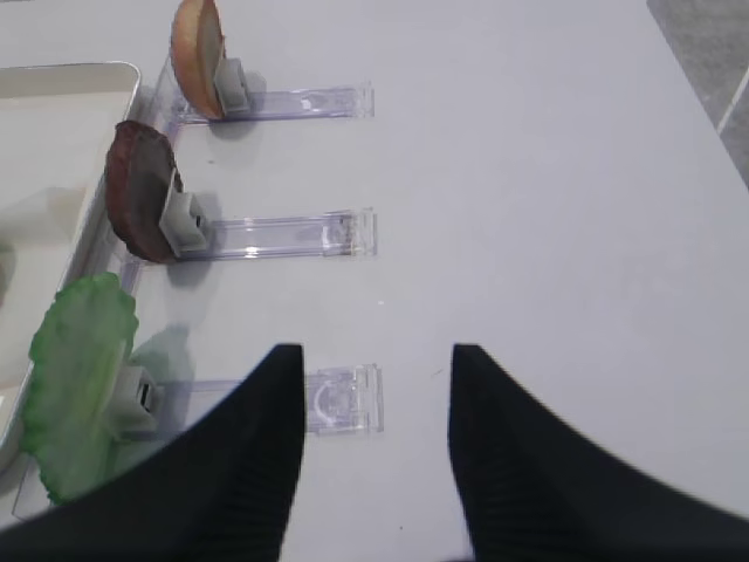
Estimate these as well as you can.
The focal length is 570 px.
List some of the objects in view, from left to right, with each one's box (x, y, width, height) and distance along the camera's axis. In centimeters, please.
white tray: [0, 62, 140, 406], 50.1 cm
green toy lettuce: [21, 273, 117, 230], 27.8 cm
brown toy meat patty: [105, 121, 71, 142], 34.6 cm

